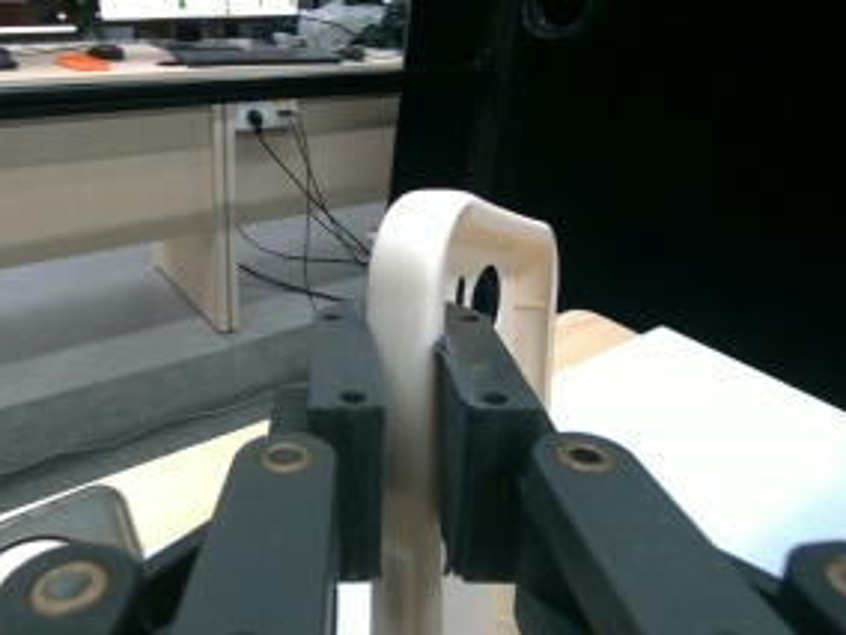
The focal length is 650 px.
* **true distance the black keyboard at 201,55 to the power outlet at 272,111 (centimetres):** 24.5
